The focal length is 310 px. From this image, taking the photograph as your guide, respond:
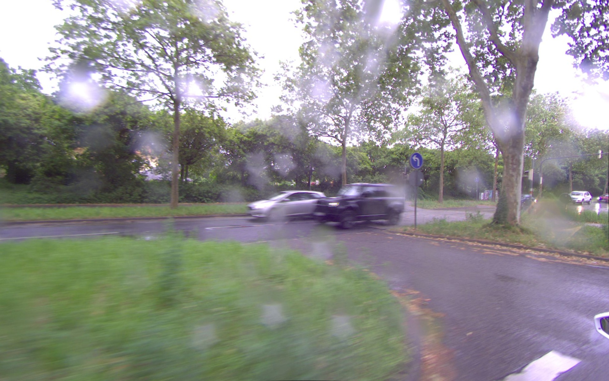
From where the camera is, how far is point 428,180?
4561 cm

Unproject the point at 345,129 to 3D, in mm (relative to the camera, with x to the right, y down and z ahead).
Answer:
(2868, -4548, 23312)

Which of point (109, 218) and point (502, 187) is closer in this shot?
point (502, 187)

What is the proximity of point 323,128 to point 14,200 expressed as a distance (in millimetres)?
19083

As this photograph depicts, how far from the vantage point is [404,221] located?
43.0 feet

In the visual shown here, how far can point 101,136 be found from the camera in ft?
63.2

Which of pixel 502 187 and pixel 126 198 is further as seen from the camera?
pixel 126 198

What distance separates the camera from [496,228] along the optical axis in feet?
33.1

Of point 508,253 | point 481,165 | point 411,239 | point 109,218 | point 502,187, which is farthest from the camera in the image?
point 481,165

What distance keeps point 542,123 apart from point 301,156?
3508cm

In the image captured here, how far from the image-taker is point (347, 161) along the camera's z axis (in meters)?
30.9

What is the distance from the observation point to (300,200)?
1618 cm

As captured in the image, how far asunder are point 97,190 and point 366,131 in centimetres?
2040

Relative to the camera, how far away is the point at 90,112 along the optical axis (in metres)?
18.0

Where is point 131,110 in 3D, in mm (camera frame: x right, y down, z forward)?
(-11480, -5222, 20483)

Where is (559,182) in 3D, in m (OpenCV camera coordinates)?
(49.72, -1.88, 61.45)

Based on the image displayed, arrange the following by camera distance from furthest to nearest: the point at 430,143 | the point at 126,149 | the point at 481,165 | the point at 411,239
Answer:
the point at 481,165
the point at 430,143
the point at 126,149
the point at 411,239

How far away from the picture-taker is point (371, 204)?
1412 centimetres

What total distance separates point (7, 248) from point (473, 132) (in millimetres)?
36434

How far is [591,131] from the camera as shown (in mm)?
47555

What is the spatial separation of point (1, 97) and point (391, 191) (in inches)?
669

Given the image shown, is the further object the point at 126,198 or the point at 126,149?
the point at 126,149

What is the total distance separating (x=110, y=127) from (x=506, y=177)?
2434 cm
